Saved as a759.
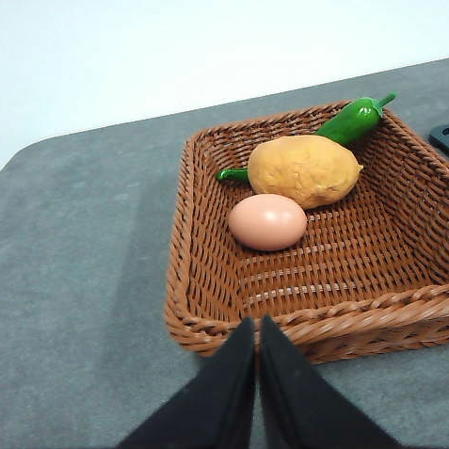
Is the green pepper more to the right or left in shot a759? right
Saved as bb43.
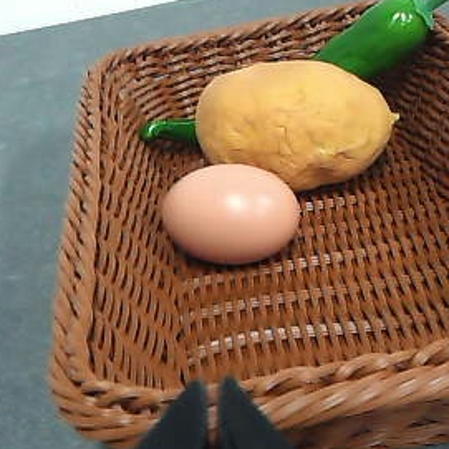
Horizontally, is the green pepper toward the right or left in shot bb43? right
